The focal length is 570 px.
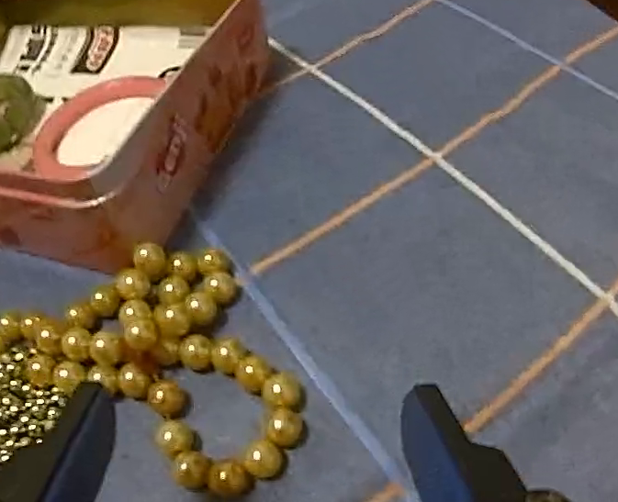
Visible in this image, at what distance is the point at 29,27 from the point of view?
0.31 meters

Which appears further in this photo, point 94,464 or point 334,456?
point 334,456

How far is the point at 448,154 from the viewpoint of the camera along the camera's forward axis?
22.1cm

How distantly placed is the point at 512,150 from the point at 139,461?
0.18m

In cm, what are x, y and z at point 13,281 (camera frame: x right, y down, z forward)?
(-11.9, 1.2, 20.5)

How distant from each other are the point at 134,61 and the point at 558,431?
274 millimetres

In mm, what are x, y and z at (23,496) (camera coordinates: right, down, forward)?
(-43, 38, 72)

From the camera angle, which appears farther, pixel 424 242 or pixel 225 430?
pixel 424 242

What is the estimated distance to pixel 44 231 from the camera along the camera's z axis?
0.635 feet

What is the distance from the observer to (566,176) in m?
0.20

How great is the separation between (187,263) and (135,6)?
175 millimetres

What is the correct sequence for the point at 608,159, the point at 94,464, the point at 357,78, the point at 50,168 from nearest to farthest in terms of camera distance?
the point at 94,464 → the point at 608,159 → the point at 50,168 → the point at 357,78

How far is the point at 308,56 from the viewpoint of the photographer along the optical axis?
0.28m

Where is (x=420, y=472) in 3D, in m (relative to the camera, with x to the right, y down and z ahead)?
(0.023, 0.043, 0.103)

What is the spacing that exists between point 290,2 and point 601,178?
20.6 centimetres

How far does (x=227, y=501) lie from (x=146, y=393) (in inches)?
1.70

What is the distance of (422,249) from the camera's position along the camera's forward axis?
0.19 metres

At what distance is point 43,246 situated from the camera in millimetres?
202

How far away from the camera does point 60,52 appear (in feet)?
1.00

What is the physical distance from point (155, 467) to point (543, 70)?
0.24m

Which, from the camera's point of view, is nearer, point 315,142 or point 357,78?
point 315,142

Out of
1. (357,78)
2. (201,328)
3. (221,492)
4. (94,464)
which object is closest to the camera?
(94,464)

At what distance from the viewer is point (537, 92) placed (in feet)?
0.77
